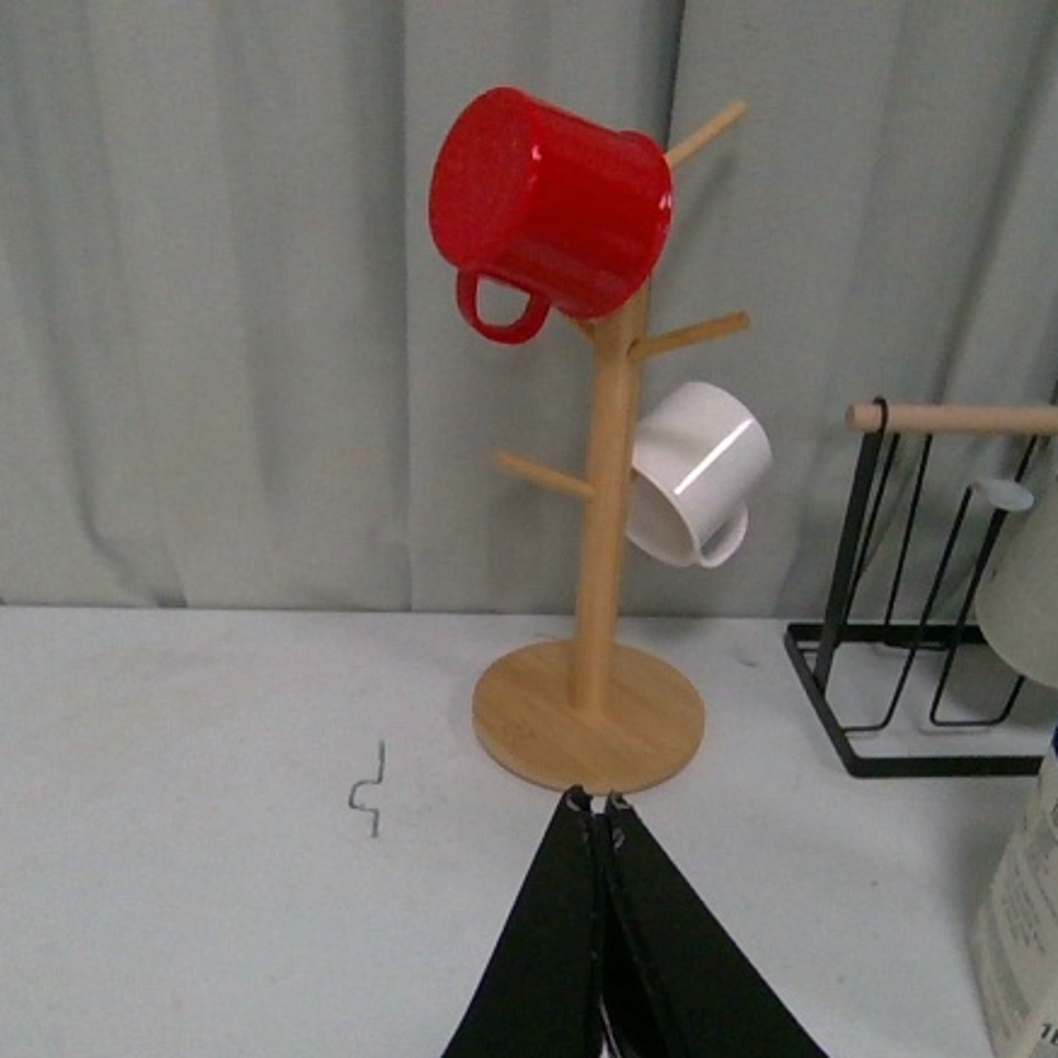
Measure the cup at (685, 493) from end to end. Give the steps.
Real size ≈ 9.2 cm
Edge pixels: (661, 561), (724, 390)
Size in the image = √((724 - 661)² + (561 - 390)²) = 182 px
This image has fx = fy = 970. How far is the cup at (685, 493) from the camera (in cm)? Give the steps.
Distance from the camera = focal length · real size / size in the image = 970 · 9.2 / 182 = 49.0 cm
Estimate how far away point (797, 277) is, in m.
0.485
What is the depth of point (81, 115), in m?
0.443
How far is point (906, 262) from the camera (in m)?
0.493
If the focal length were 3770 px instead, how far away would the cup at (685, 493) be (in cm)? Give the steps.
Distance from the camera = focal length · real size / size in the image = 3770 · 9.2 / 182 = 190.6 cm
